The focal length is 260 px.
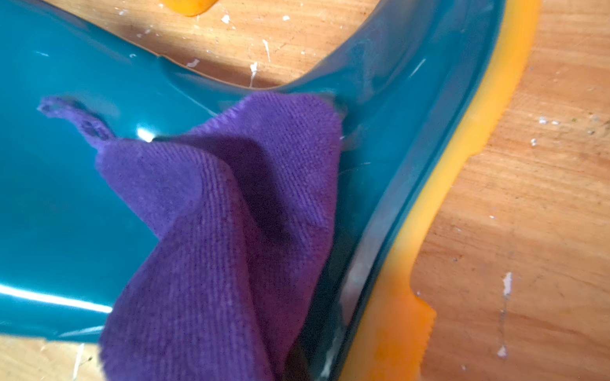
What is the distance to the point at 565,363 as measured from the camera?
160 millimetres

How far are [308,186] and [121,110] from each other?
0.323 ft

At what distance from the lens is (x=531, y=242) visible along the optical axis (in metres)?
0.171

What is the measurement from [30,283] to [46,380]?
136 millimetres

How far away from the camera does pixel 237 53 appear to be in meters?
0.201

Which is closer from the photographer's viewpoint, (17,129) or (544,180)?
(17,129)

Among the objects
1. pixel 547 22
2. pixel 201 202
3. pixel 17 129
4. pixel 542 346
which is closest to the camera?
pixel 201 202

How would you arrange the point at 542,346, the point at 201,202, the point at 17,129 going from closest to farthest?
the point at 201,202 < the point at 17,129 < the point at 542,346

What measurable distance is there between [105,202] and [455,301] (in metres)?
0.190

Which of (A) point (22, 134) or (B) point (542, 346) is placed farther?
(B) point (542, 346)

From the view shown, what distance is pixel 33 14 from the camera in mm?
113

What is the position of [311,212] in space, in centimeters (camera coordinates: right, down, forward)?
(0.1, 0.6, 8.5)

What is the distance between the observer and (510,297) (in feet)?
0.546

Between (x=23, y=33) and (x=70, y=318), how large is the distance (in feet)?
0.421

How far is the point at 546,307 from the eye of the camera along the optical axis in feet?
0.542

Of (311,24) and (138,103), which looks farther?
(311,24)

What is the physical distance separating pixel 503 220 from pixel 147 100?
20.8cm

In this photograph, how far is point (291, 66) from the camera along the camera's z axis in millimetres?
197

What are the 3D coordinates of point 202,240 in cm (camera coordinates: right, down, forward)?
(-2.9, 1.3, 7.2)

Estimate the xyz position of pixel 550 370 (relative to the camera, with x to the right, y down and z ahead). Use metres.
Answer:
(0.126, 0.087, 0.160)

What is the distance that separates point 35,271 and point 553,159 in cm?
27.2

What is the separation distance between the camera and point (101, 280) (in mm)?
96

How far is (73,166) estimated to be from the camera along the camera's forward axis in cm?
10.4
